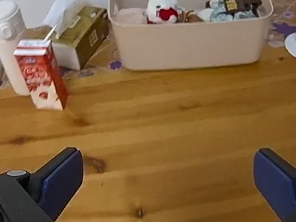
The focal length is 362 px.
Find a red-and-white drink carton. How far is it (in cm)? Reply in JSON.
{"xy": [40, 74], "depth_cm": 55.1}
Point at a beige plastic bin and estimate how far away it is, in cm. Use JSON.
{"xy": [191, 43], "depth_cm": 60.8}
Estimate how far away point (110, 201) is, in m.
0.48
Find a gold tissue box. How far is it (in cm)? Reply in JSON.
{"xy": [82, 36], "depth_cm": 66.6}
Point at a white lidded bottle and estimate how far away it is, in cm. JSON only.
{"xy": [7, 39], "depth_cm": 53.5}
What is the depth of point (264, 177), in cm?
12.6
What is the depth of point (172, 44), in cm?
60.7
